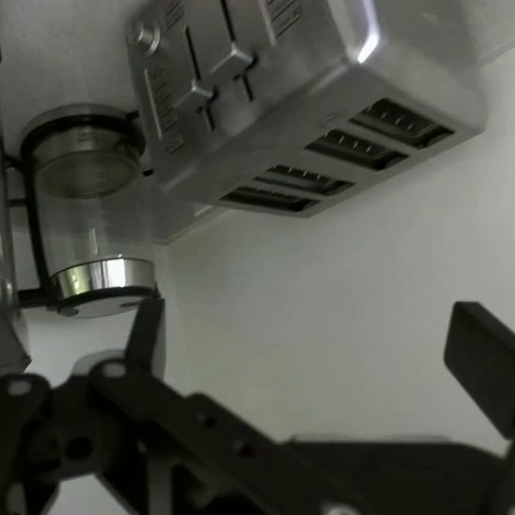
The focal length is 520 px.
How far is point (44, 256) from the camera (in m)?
0.694
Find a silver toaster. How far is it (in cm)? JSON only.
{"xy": [297, 107], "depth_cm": 43.4}
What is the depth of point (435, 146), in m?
0.575
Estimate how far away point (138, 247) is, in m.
0.727
